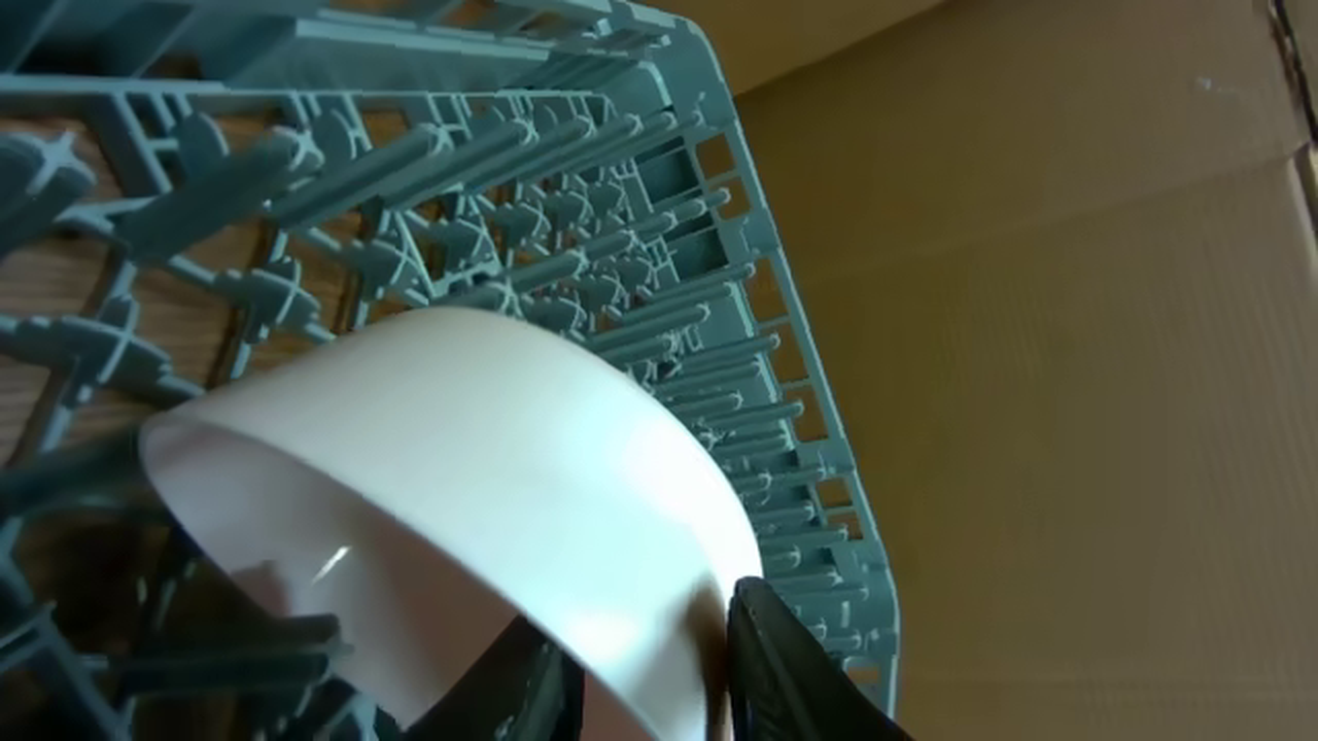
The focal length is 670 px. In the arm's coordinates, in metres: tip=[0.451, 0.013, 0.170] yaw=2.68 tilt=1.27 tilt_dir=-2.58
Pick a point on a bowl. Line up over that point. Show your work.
Bowl: at (472, 453)
Going straight down, the gripper lands at: (651, 612)
Offset right in the picture ≈ -0.033 m
Offset up in the picture ≈ 0.013 m
Picture right, in the arm's axes = (cos(yaw), sin(yaw)) = (cos(2.68), sin(2.68)) = (-0.895, 0.445)
Picture up, in the arm's axes = (-sin(yaw), cos(yaw)) = (-0.445, -0.895)
Move = offset right × picture right + offset up × picture up = -0.033 × (-0.895, 0.445) + 0.013 × (-0.445, -0.895) = (0.024, -0.026) m
New position = tip + move = (0.451, 0.013) + (0.024, -0.026) = (0.475, -0.013) m
Length of the move = √(0.024² + (-0.026)²) = 0.035 m
Lined up to begin with (within 0.02 m)? 0.035 ≥ 0.02, so no
